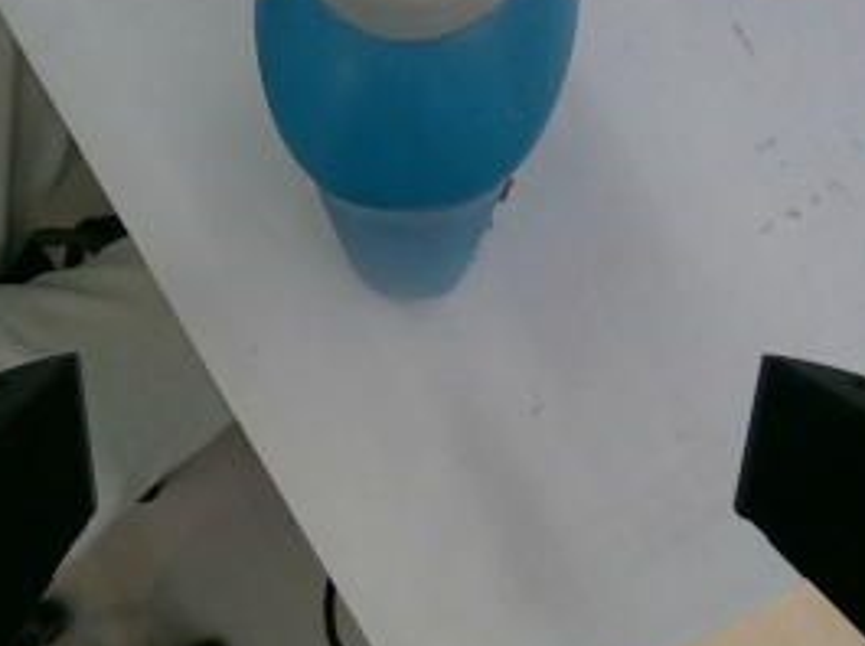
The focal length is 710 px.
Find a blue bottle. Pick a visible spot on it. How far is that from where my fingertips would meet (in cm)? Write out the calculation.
Where the fingertips would meet: at (404, 383), depth ≈ 11.2 cm
Blue bottle: at (412, 40), depth ≈ 9.9 cm
Forward = object depth - fingertip depth = 9.9 - 11.2 = -1.3 cm
Right of the fingertips ≈ 0.0 cm
Down from the fingertips ≈ -4.9 cm
Distance = sqrt(forward^2 + right^2 + down^2) = sqrt((-1.3)^2 + 0.0^2 + (-4.9)^2) = 5.1 cm
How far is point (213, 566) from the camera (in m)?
0.951
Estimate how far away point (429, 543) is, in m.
0.271
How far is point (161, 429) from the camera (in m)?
0.408
